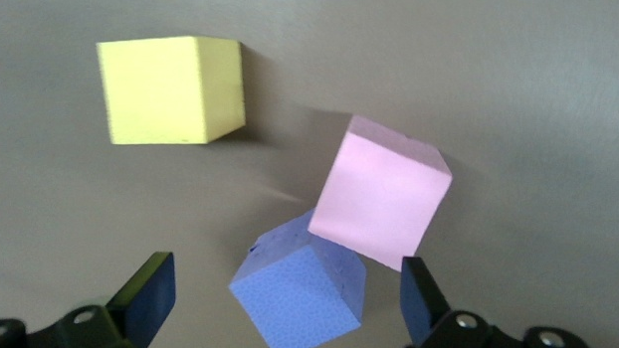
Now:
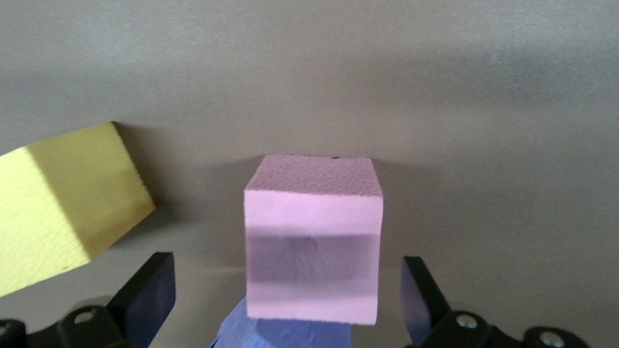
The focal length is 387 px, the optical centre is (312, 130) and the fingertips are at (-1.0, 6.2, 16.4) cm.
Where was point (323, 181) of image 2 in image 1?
[406, 150]
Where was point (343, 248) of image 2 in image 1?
[404, 204]
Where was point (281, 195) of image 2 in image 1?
[374, 146]
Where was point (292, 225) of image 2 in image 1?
[372, 172]
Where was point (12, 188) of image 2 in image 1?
[172, 65]
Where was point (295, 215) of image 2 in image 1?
[378, 165]
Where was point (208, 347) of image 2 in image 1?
[248, 249]
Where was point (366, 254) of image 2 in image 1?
[420, 216]
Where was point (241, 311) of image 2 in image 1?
[287, 230]
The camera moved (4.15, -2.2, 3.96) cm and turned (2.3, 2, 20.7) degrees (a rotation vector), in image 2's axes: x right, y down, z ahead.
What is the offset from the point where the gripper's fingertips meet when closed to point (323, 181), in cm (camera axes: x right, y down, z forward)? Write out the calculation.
Same point in image 1: (406, 150)
Lens distortion: small
With the camera's turn undone = (406, 150) rotated by (-2.3, -2, -20.7) degrees = (396, 133)
Parallax in x = 396 − 323 = 73 px
Pixels from centre = 396 − 312 = 84 px
Depth = (focal length × move right − pixels from centre × move ahead) / parallax = (387 × 4.15 − 84 × 3.96) / 73 = (1606.05 − 332.64) / 73 = 1273.41 / 73 = 17.4 cm
Right of the camera = (x − centre x) × depth / focal length = (323 − 312) × 17.4 / 387 = 0.5 cm
Down from the camera = (y − centre y) × depth / focal length = (181 − 130) × 17.4 / 387 = 2.3 cm
From the fingertips = (right, down, depth) − fingertips = (0.5, 2.3, 17.4) − (-1.0, 6.2, 16.4) = (1.5, -3.9, 1.0) cm
Between the fingers? no
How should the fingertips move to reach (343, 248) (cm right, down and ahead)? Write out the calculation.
Same point in image 1: (404, 204)
Lens distortion: small
With the camera's turn undone = (404, 204) rotated by (-2.3, -2, -20.7) degrees = (414, 184)
Parallax in x = 414 − 343 = 71 px
Pixels from centre = 414 − 312 = 102 px
Depth = (focal length × move right − pixels from centre × move ahead) / parallax = (387 × 4.15 − 102 × 3.96) / 71 = (1606.05 − 403.92) / 71 = 1202.13 / 71 = 16.9 cm
Right of the camera = (x − centre x) × depth / focal length = (343 − 312) × 16.9 / 387 = 1.4 cm
Down from the camera = (y − centre y) × depth / focal length = (248 − 130) × 16.9 / 387 = 5.2 cm
From the fingertips = (right, down, depth) − fingertips = (1.4, 5.2, 16.9) − (-1.0, 6.2, 16.4) = (2.4, -1.0, 0.5) cm
Between the fingers? maybe
